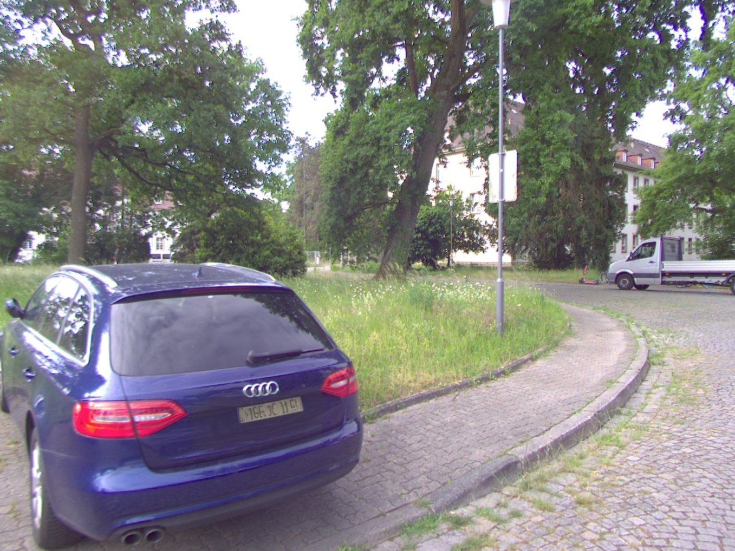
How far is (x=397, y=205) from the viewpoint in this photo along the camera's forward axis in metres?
22.7

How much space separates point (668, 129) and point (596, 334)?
4169 centimetres

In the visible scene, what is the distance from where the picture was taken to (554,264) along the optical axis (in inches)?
1563

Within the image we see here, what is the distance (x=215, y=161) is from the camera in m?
23.4

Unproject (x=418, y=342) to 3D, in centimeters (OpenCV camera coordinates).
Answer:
(65, 83, 696)

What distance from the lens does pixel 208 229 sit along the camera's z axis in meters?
26.9

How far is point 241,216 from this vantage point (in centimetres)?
2458

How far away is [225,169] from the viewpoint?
2373cm

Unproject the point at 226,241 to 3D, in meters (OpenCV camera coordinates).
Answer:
(-6.78, -1.56, 25.49)

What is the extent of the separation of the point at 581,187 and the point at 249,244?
23309 mm

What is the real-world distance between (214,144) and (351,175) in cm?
894

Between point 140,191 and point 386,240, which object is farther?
point 140,191

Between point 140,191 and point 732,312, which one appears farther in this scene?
point 140,191

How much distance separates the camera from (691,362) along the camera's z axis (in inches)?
319

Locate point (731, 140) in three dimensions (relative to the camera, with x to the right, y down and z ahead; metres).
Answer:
(26.62, -9.53, 40.54)

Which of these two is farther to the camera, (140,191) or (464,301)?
(140,191)

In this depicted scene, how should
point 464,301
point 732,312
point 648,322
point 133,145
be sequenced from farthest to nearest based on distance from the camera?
1. point 133,145
2. point 732,312
3. point 648,322
4. point 464,301

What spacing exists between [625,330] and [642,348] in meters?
2.30

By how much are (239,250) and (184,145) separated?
6078mm

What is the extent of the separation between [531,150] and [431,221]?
2417 cm

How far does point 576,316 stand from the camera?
506 inches

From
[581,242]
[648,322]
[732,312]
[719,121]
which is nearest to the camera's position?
[648,322]

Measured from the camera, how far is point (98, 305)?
2.85 m
